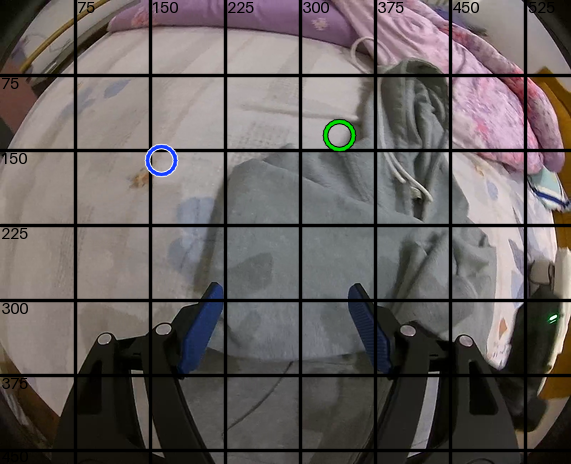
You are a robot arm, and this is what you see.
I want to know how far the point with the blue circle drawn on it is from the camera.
229 millimeters
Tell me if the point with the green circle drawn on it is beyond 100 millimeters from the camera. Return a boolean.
True
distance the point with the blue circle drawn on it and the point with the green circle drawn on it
237 millimeters
